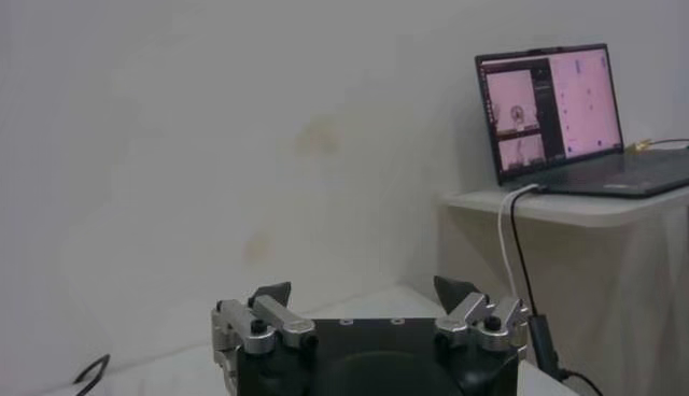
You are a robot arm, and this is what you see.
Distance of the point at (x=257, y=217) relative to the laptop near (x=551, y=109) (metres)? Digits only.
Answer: 0.650
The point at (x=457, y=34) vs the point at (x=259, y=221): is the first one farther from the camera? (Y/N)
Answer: Y
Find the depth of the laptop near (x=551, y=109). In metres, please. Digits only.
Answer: 0.752
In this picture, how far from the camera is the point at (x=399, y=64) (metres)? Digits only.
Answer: 0.698
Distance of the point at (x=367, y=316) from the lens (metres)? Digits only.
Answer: 0.620
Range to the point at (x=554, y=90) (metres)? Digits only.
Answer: 0.757
